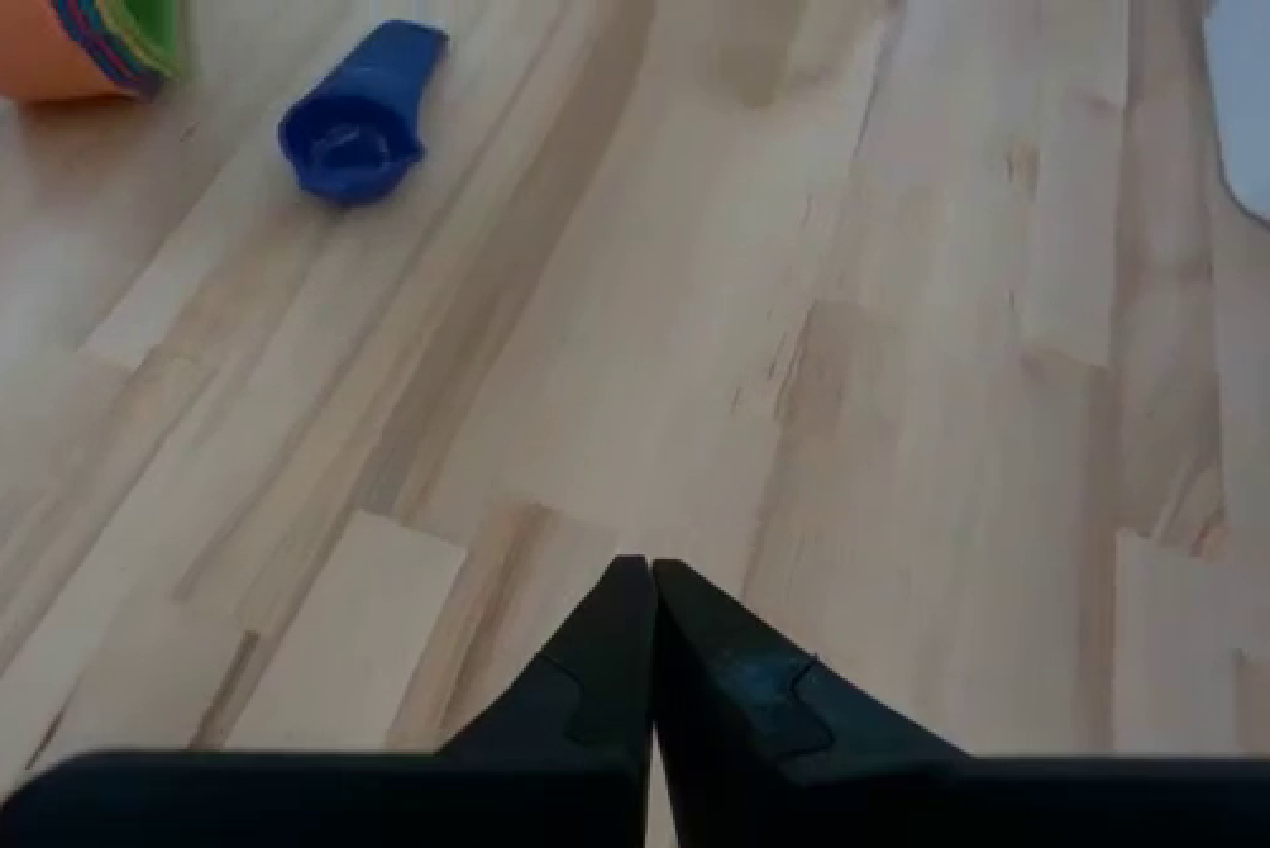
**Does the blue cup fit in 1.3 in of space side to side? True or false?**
false

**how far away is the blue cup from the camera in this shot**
13.4 in

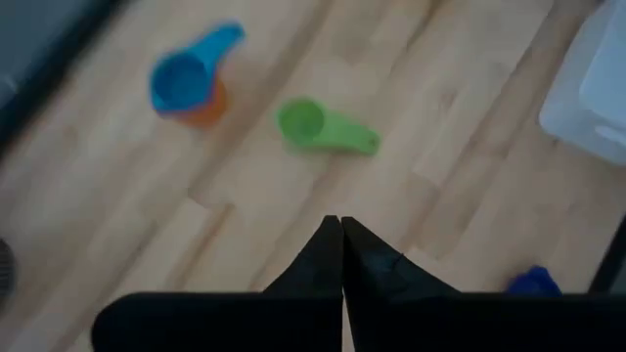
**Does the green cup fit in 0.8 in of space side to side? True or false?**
false

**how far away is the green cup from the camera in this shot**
15.5 in

